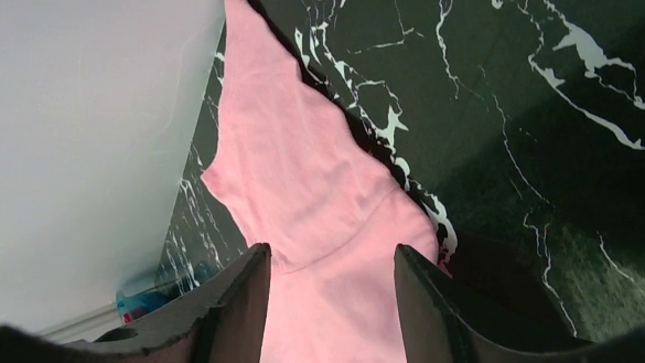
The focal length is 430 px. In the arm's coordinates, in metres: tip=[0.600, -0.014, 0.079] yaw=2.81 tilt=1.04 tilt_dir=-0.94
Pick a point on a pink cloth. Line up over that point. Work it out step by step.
Pink cloth: at (301, 189)
Where the gripper would land: (452, 212)
Gap right in the picture ≈ -0.118 m
Gap up in the picture ≈ -0.022 m (measured in the arm's xy plane; from this camera angle, the point appears above the landing spot)
Picture right, in the arm's axes = (cos(yaw), sin(yaw)) = (cos(2.81), sin(2.81)) = (-0.946, 0.326)
Picture up, in the arm's axes = (-sin(yaw), cos(yaw)) = (-0.326, -0.946)
Move = gap right × picture right + gap up × picture up = -0.118 × (-0.946, 0.326) + (-0.022) × (-0.326, -0.946) = (0.119, -0.018) m
New position = tip + move = (0.600, -0.014) + (0.119, -0.018) = (0.719, -0.032) m
Distance to move = √(0.119² + (-0.018)²) = 0.120 m
Lined up before the move (within 0.02 m)? 0.120 ≥ 0.02, so no
